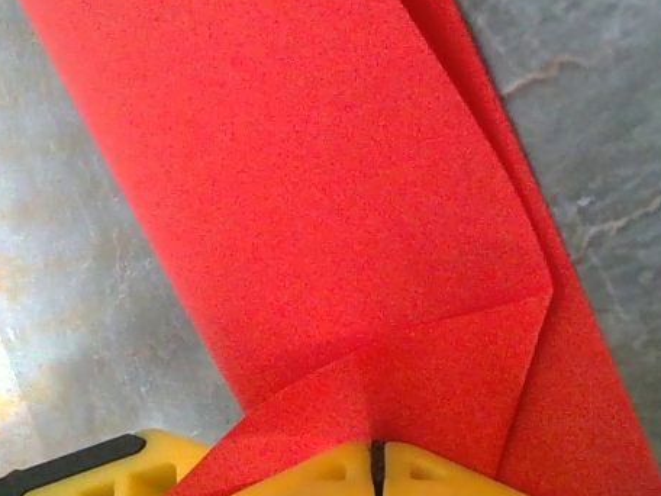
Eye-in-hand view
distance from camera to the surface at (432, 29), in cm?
Close to 6.0 centimetres.
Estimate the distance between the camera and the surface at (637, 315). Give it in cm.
Somewhere near 5.1 centimetres.
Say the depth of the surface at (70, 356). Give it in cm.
Somewhere near 31.4 centimetres.
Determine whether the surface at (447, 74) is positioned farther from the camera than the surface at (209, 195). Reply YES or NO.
NO
